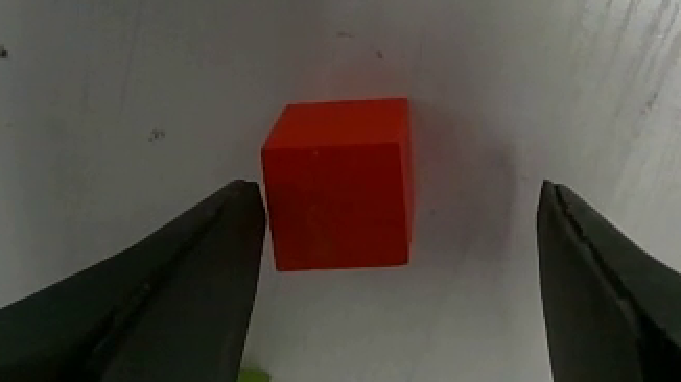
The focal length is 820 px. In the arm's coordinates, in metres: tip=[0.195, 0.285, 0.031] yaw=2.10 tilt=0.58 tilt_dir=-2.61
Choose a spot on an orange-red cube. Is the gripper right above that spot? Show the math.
Orange-red cube: pixel (339, 182)
Where the gripper would land: (398, 203)
Gap right in the image ≈ -0.010 m
Gap up in the image ≈ 0.006 m
Image right, in the arm's axes = (cos(yaw), sin(yaw)) = (cos(2.10), sin(2.10)) = (-0.505, 0.863)
Image up, in the arm's axes = (-sin(yaw), cos(yaw)) = (-0.863, -0.505)
Move = gap right * image right + gap up * image up = -0.010 * (-0.505, 0.863) + 0.006 * (-0.863, -0.505) = (0.000, -0.012) m
New position = tip + move = (0.195, 0.285) + (0.000, -0.012) = (0.195, 0.273) m
Length of the move = sqrt(0.000^2 + (-0.012)^2) = 0.012 m
Lined up (within 0.02 m)? 0.012 < 0.02, so yes
